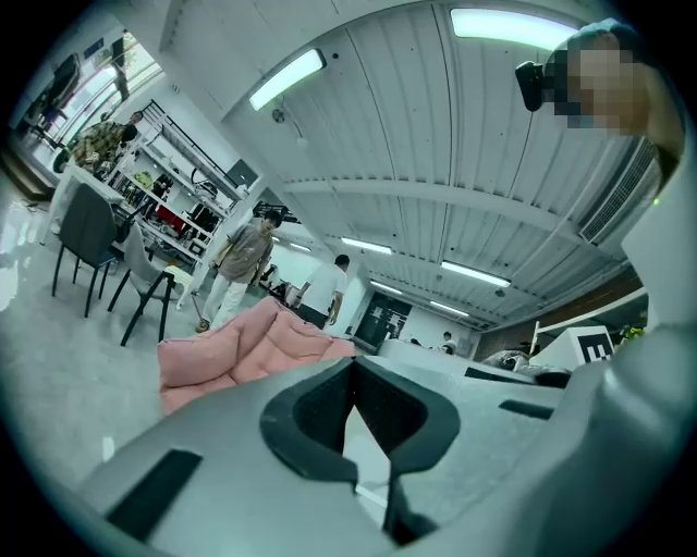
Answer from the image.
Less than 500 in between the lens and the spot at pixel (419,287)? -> Yes.
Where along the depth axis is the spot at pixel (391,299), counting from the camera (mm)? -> Somewhere near 5266 mm.
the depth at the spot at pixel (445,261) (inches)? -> I'd estimate 105.7 in.
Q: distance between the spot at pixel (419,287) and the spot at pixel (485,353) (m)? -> That's roughly 3.030 m.
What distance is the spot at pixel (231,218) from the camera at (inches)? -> Approximately 104.8 in.
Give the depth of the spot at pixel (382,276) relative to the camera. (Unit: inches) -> About 217.5 in from the camera.
